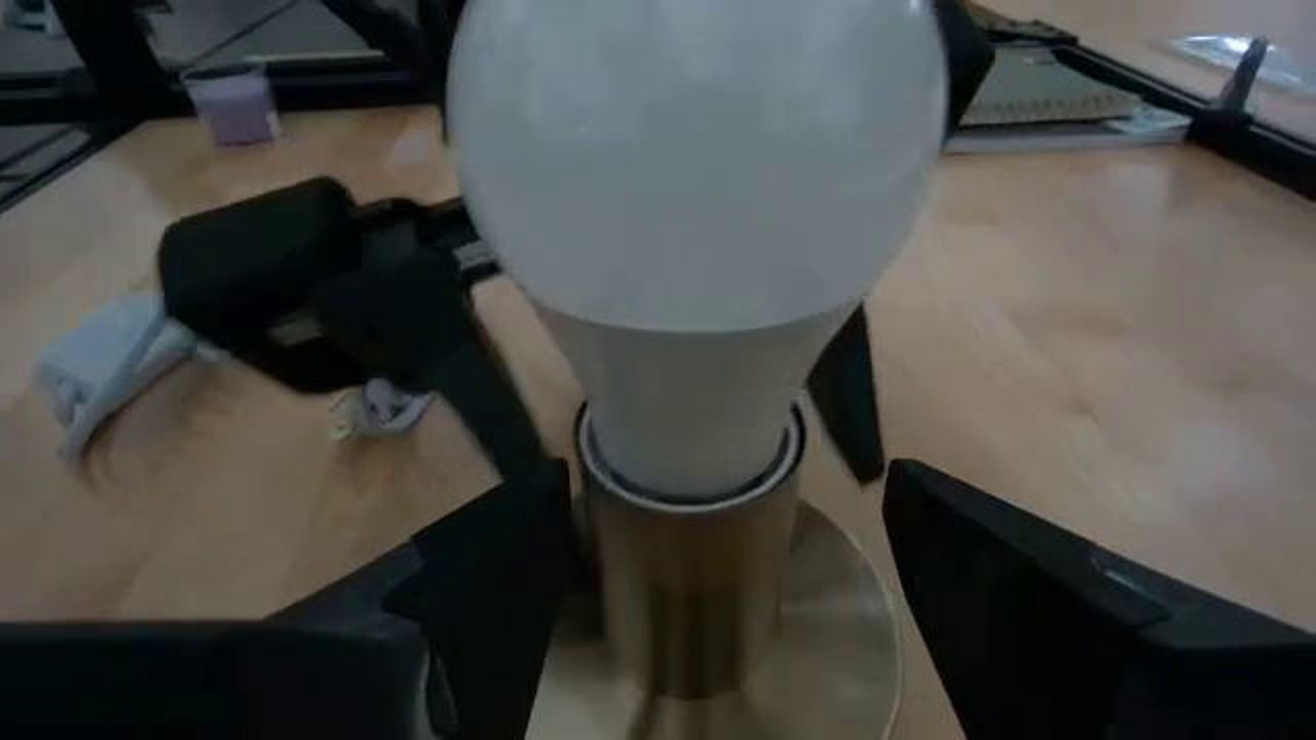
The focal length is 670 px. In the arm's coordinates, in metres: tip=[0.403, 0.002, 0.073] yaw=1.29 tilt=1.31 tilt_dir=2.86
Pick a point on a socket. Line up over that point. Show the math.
Socket: at (689, 566)
Where the gripper would land: (728, 503)
Error right in the picture ~ -0.007 m
Error up in the picture ~ -0.001 m
Picture right, in the arm's axes = (cos(yaw), sin(yaw)) = (cos(1.29), sin(1.29)) = (0.277, 0.961)
Picture up, in the arm's axes = (-sin(yaw), cos(yaw)) = (-0.961, 0.277)
Move = error right * picture right + error up * picture up = -0.007 * (0.277, 0.961) + (-0.001) * (-0.961, 0.277) = (-0.001, -0.007) m
Goal = tip + move = (0.403, 0.002) + (-0.001, -0.007) = (0.402, -0.005) m
Distance to move = sqrt((-0.001)**2 + (-0.007)**2) = 0.007 m
Lined up already (within 0.02 m)? 0.007 < 0.02, so yes
